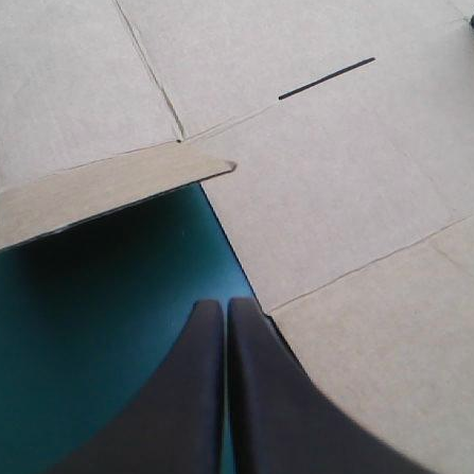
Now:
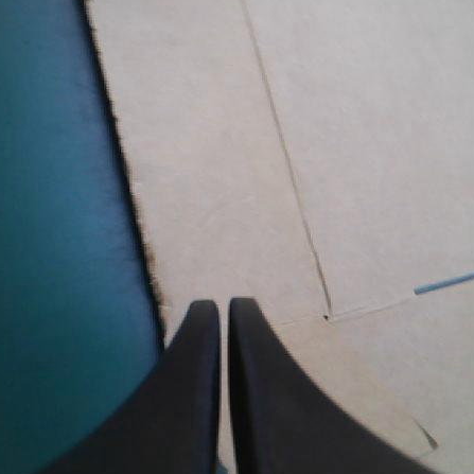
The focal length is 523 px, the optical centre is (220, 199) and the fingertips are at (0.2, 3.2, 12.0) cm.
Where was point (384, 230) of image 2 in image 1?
[238, 55]
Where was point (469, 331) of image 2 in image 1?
[353, 120]
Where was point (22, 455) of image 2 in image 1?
out of view
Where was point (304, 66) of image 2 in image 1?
out of view
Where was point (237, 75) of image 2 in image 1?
out of view
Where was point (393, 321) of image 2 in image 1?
[257, 129]
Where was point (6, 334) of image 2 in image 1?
out of view
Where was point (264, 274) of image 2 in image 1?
[100, 112]
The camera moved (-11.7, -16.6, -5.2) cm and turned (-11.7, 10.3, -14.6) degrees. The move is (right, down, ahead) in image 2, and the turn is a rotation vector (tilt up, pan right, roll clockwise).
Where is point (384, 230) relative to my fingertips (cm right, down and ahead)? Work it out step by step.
Same point in image 1: (238, 55)
Lens distortion: small
Without the rotation = (238, 55) rotated by (11.7, -10.3, 14.6) degrees = (195, -71)
Disparity in y = -71 - 230 = -301 px
Pixels from centre = -71 - 199 = -270 px
Depth = (focal length × move down - pixels from centre × move ahead) / disparity = (523 × (-16.6) - (-270) × (-5.2)) / (-301) = (-8681.8 - 1404) / (-301) = -10085.8 / (-301) = 33.5 cm
Right of the camera = (x - centre x) × depth / focal length = (384 - 220) × 33.5 / 523 = 10.5 cm
Down from the camera = (y - centre y) × depth / focal length = (230 - 199) × 33.5 / 523 = 2.0 cm
From the fingertips = (right, down, depth) - fingertips = (10.5, 2.0, 33.5) - (0.2, 3.2, 12.0) = (10.3, -1.2, 21.5) cm
Is that point where the fingertips would close? no
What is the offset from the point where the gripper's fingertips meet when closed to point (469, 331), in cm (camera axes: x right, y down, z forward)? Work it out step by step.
Same point in image 1: (353, 120)
Lens distortion: small
Without the rotation = (353, 120) rotated by (11.7, -10.3, 14.6) degrees = (290, 37)
Disparity in y = 37 - 331 = -294 px
Pixels from centre = 37 - 199 = -162 px
Depth = (focal length × move down - pixels from centre × move ahead) / disparity = (523 × (-16.6) - (-162) × (-5.2)) / (-294) = (-8681.8 - 842.4) / (-294) = -9524.2 / (-294) = 32.4 cm
Right of the camera ≈ 15.2 cm
Down from the camera ≈ 8.1 cm
From the fingertips = (right, down, depth) - fingertips = (15.2, 8.1, 32.4) - (0.2, 3.2, 12.0) = (15.0, 4.9, 20.4) cm
Is that point where the fingertips would close? no
